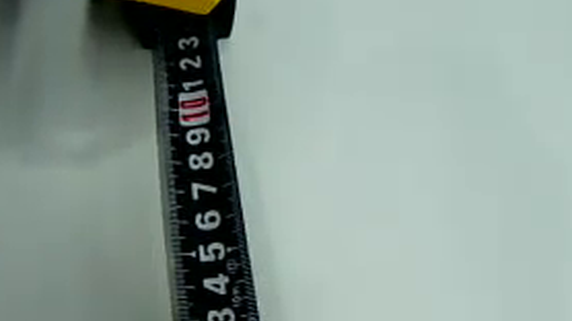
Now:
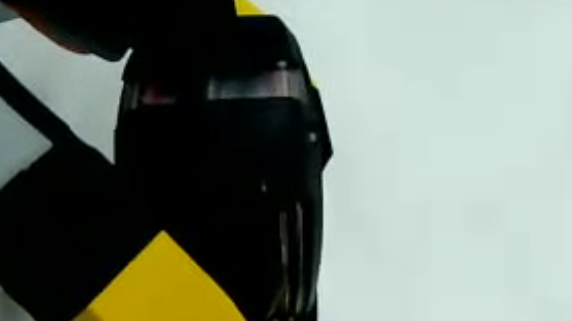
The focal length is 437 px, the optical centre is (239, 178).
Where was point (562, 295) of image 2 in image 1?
[459, 13]
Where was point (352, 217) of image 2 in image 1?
out of view
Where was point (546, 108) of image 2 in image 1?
out of view
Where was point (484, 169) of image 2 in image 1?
out of view
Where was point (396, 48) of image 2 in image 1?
out of view
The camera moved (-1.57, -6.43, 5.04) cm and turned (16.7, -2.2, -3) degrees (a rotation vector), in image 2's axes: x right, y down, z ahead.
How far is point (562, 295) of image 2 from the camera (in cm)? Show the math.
Match in image 1: (459, 13)
Lens distortion: too large to triangulate
Estimated depth ~ 13.2 cm
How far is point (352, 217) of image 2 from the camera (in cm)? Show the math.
Match in image 1: out of view, so can't triangulate
Estimated depth ~ 16.2 cm
